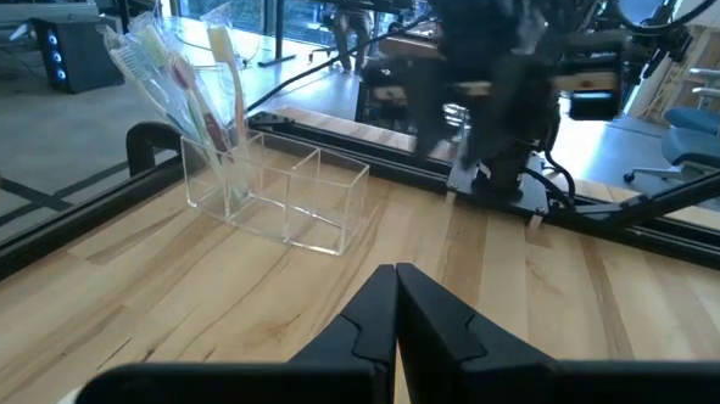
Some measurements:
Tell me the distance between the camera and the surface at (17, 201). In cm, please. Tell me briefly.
About 172.2 cm.
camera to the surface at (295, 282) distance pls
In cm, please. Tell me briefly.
It's about 34.8 cm away.
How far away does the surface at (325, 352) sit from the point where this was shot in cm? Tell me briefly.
Roughly 6.0 cm.
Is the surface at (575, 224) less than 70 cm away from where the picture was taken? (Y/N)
Y
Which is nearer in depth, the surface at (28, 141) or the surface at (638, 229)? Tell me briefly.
The surface at (638, 229) is closer.
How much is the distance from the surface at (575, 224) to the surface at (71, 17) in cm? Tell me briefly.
My estimate is 354.5 cm.
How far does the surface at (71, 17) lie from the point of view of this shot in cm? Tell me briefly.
Roughly 280.1 cm.
